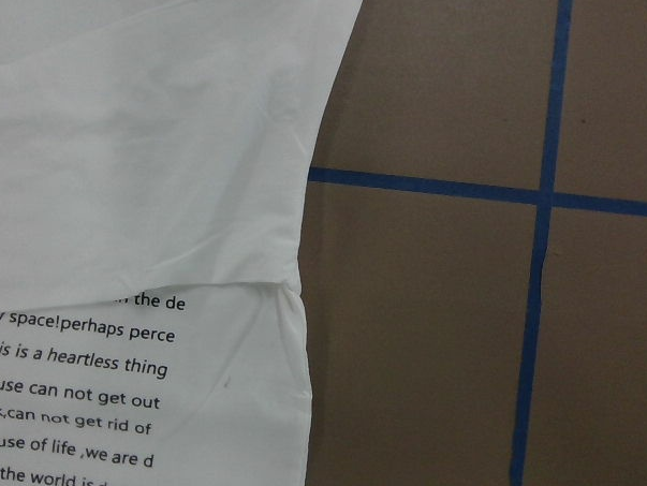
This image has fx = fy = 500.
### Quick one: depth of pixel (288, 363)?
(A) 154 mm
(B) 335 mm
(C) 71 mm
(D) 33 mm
(B) 335 mm

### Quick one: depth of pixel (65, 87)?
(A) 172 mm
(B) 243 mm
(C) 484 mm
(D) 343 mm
(D) 343 mm

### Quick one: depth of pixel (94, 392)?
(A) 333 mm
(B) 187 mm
(A) 333 mm

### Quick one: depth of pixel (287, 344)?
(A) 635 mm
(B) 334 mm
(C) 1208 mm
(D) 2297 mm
(B) 334 mm

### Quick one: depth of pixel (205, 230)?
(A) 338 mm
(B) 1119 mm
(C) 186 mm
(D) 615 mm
(A) 338 mm

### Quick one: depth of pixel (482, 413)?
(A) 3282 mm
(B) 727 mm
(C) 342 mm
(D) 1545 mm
(C) 342 mm

